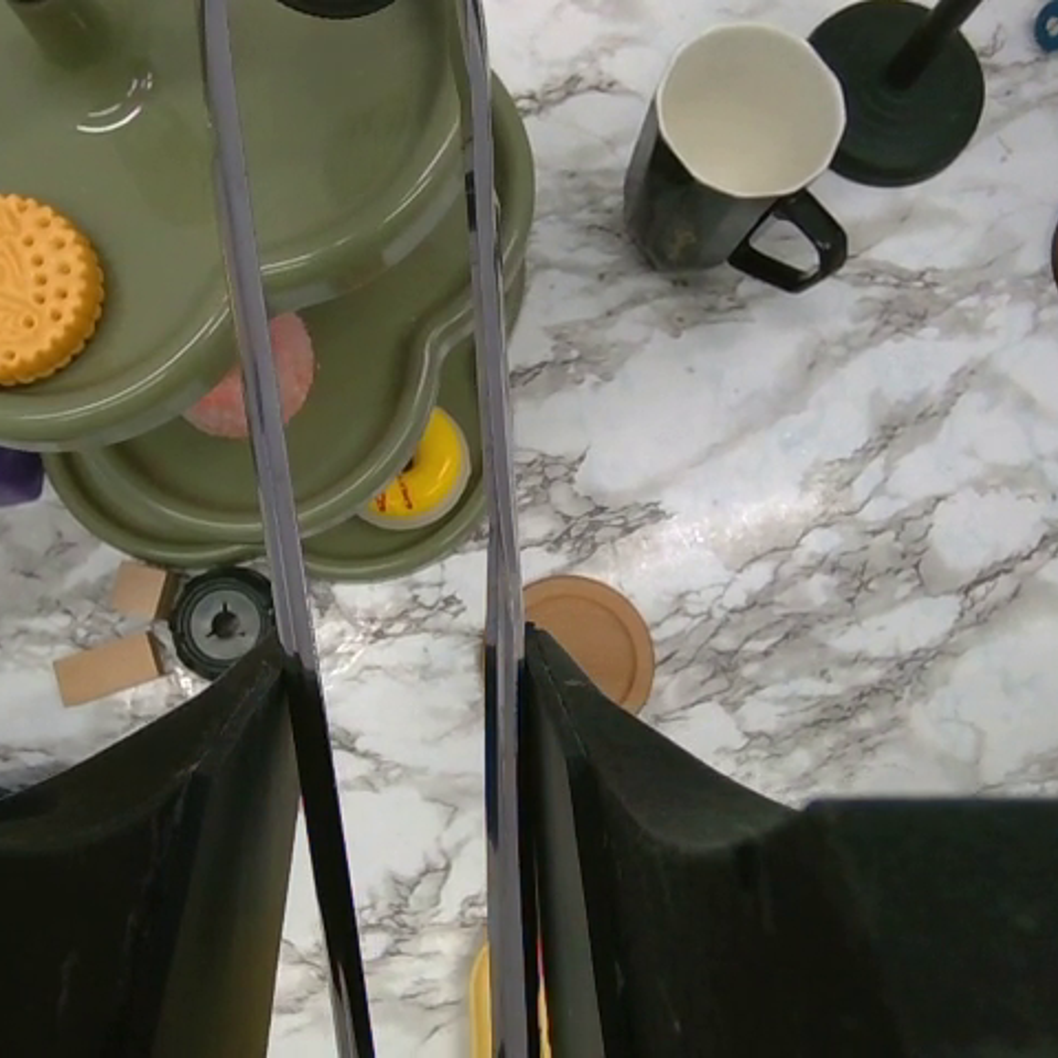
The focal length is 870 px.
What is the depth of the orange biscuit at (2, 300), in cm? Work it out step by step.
True span ~ 4.7 cm
Edges: (2, 195), (2, 384)
Span in pixels = 384 - 195 = 189 px
Distance from the camera = focal length * true span / span in pixels = 870 * 4.7 / 189 = 21.6 cm
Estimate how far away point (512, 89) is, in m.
0.493
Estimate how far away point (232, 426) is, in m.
0.318
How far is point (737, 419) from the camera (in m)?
0.474
